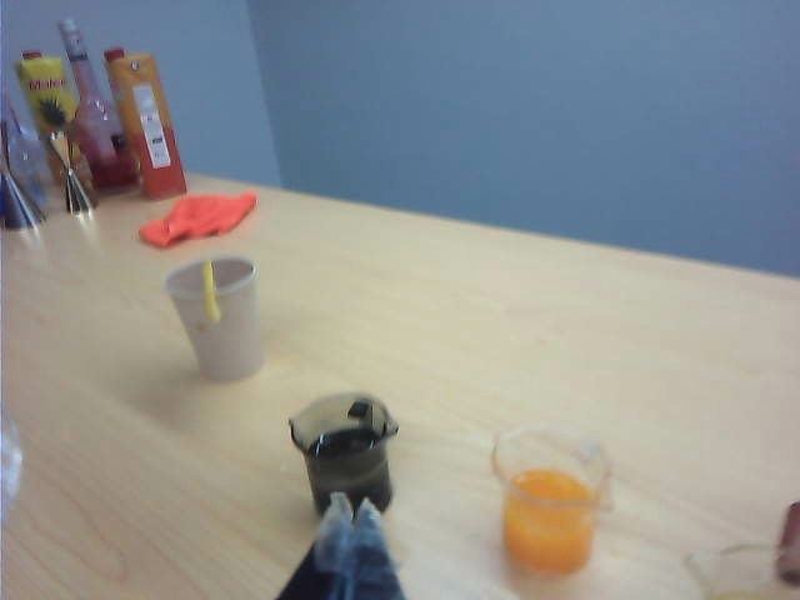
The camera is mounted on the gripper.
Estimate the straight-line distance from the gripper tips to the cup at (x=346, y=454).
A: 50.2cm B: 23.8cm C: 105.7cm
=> B
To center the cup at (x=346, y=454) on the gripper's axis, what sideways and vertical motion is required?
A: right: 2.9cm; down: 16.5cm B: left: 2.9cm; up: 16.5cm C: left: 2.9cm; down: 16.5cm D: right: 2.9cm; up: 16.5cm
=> C
